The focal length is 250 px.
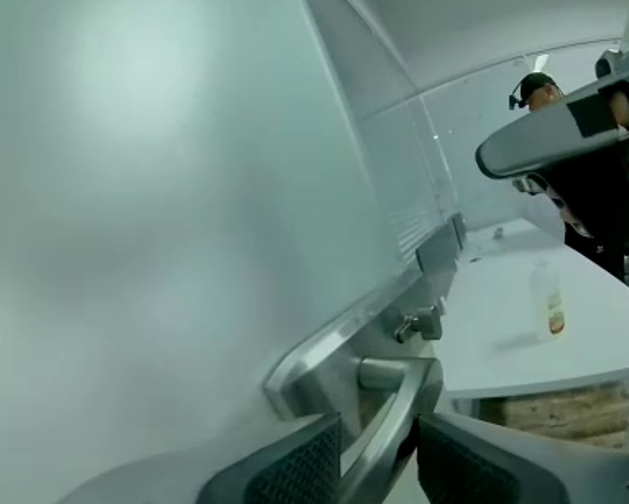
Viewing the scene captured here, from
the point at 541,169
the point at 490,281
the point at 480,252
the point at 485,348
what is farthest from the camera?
the point at 480,252

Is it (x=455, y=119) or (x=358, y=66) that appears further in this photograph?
(x=455, y=119)

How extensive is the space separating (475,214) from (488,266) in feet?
4.88

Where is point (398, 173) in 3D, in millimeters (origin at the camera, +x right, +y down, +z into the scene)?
(297, -300, 879)

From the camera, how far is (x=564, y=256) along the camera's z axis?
0.69m

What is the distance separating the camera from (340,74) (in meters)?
0.70

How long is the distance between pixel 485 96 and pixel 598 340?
258.8 cm

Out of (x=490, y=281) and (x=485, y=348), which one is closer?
(x=485, y=348)

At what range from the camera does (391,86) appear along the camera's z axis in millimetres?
1230

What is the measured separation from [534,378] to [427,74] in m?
2.87

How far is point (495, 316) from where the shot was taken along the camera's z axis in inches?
22.06

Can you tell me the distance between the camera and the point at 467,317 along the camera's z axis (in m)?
0.63

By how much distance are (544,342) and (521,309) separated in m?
0.19

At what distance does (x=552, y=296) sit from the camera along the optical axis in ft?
1.12

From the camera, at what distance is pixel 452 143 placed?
220.5 cm

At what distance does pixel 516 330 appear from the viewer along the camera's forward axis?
44.6 cm

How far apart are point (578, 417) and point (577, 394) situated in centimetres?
15.8

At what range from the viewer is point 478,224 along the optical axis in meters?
2.16

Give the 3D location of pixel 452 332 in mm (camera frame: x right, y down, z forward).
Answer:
(378, 220, 591)

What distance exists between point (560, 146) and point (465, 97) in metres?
2.78

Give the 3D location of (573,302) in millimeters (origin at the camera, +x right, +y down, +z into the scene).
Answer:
(658, 107, 410)

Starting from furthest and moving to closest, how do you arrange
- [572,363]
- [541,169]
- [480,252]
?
[480,252] > [572,363] > [541,169]

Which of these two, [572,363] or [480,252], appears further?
[480,252]
